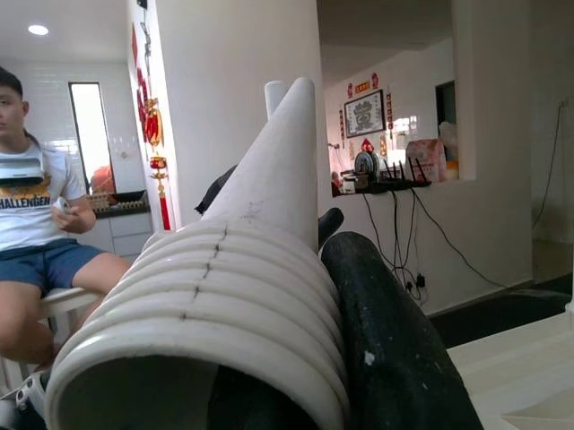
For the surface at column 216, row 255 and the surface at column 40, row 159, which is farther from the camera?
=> The surface at column 40, row 159
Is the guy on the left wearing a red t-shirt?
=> No, his t-shirt is white.
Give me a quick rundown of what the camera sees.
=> A large white ribbed, tapered plastic piece fills the foreground, with a dark gripper finger next to it. A person in a white t-shirt and blue shorts sits on the left, near red and gold hanging decorations. On the right, a wall opening has a ledge with a router and dangling cables, and a framed picture hangs on the wall beyond.
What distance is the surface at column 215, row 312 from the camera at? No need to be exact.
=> 0.06 metres
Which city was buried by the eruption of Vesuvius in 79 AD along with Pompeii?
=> Herculaneum
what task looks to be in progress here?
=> Apparently handling or gripping a white ribbed plastic part
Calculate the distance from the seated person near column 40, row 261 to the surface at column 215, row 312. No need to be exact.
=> 1.37 metres
